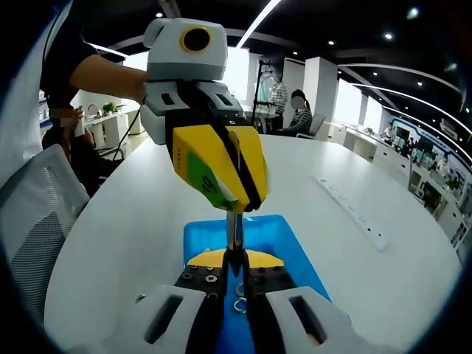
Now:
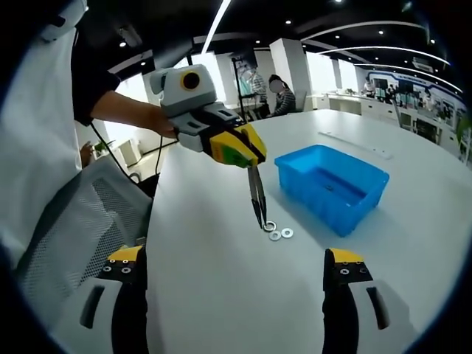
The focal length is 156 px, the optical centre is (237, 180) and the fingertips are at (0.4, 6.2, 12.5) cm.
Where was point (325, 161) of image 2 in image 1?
[280, 242]
